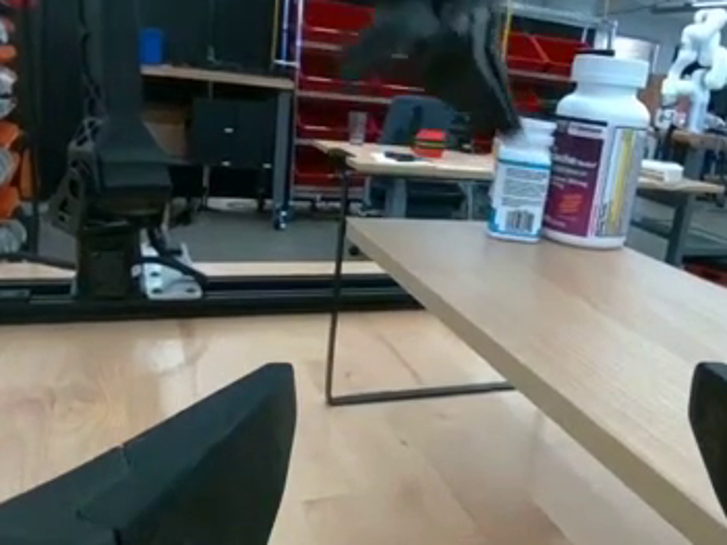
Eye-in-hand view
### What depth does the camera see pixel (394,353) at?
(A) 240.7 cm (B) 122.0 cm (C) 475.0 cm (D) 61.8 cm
D

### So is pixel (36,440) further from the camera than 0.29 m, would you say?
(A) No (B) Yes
B

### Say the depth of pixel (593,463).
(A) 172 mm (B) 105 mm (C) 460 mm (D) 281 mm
C

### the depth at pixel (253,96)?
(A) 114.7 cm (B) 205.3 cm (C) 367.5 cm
C

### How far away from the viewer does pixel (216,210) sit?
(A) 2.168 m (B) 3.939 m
B

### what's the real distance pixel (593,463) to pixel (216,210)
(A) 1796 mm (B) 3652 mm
B

